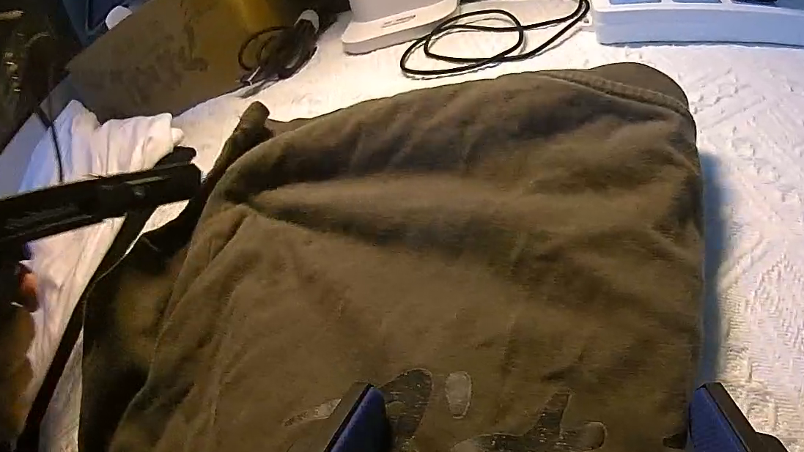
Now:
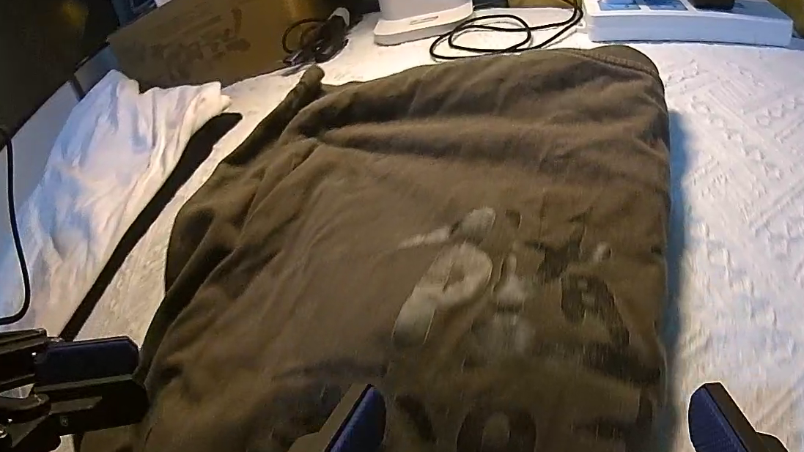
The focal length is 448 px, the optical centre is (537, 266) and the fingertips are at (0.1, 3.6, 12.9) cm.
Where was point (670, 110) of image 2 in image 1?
[703, 156]
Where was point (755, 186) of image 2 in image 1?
out of view
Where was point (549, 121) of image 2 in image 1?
[531, 188]
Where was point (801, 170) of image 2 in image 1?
out of view
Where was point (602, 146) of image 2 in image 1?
[606, 241]
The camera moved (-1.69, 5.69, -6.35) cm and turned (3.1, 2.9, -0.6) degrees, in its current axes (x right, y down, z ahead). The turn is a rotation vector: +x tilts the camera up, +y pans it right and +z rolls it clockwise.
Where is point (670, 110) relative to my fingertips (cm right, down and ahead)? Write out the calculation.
In image 1: (703, 156)
Lens distortion: too large to triangulate
Estimated depth ~ 26.1 cm
Right of the camera ~ 8.4 cm
Down from the camera ~ -9.8 cm
From the fingertips = (right, down, depth) - fingertips = (8.4, -9.8, 26.1) - (0.1, 3.6, 12.9) = (8.3, -13.4, 13.2) cm
If I closed now, would that point be between the fingertips? no
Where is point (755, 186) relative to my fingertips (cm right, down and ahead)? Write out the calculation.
In image 1: out of view, so can't triangulate
Estimated depth ~ 21.1 cm
Right of the camera ~ 11.4 cm
Down from the camera ~ -4.2 cm
From the fingertips = (right, down, depth) - fingertips = (11.4, -4.2, 21.1) - (0.1, 3.6, 12.9) = (11.3, -7.8, 8.2) cm
If I closed now, would that point be between the fingertips? no
